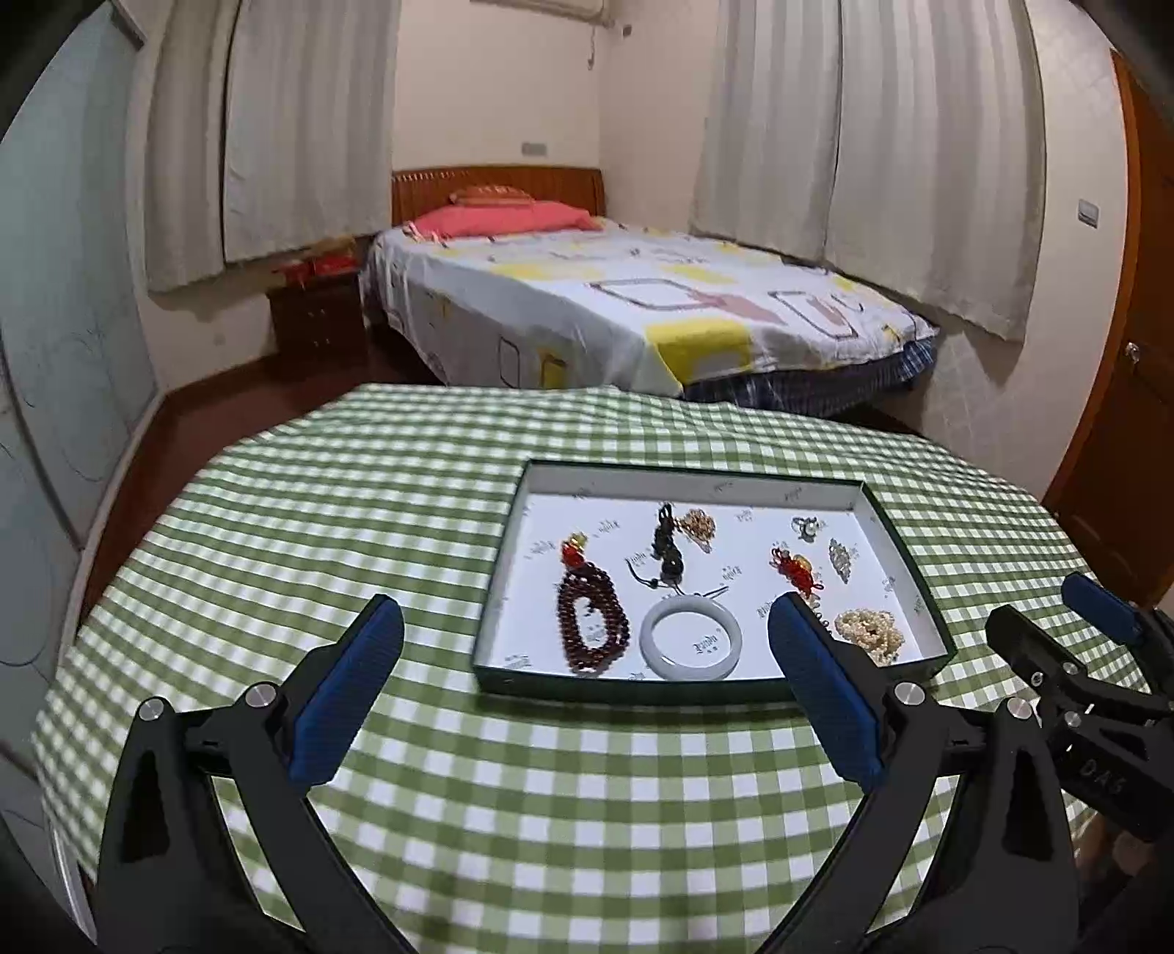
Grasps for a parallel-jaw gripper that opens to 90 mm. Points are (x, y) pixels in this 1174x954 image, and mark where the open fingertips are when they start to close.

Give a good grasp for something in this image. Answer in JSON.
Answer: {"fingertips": [[542, 627], [635, 609]]}

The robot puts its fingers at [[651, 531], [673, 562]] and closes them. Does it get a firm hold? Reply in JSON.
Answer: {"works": false, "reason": "finger_hits_object"}

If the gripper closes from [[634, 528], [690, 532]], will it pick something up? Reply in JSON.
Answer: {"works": true}

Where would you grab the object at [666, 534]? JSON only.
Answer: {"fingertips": [[638, 547], [685, 546]]}

